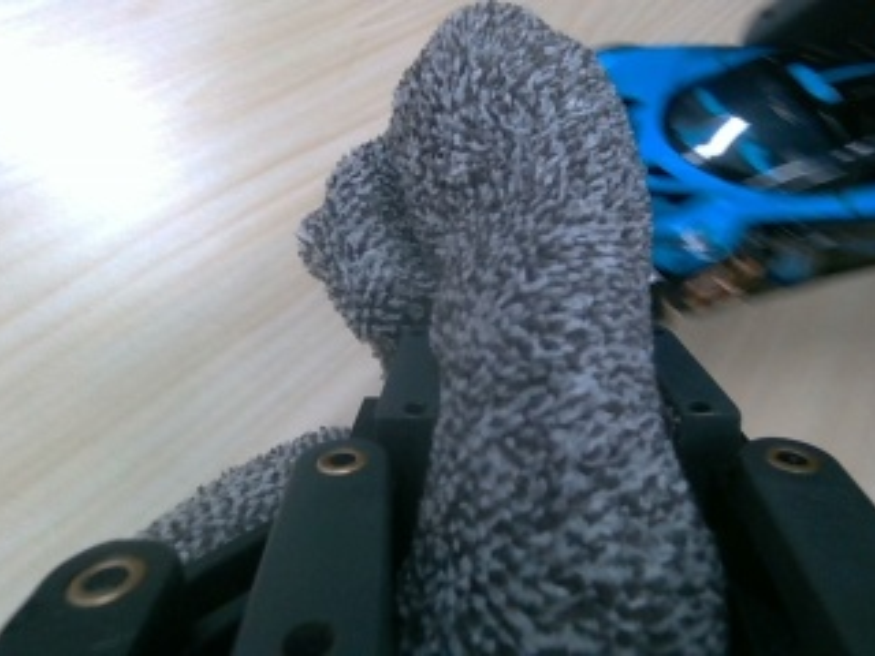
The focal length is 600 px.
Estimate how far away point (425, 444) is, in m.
0.077
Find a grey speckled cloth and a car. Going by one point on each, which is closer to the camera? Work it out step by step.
Grey speckled cloth: pixel (477, 230), depth ≈ 8.5 cm
Car: pixel (808, 143), depth ≈ 12.9 cm
Depths: 8.5 < 12.9
Answer: grey speckled cloth
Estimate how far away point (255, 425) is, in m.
0.160
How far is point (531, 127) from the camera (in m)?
0.086
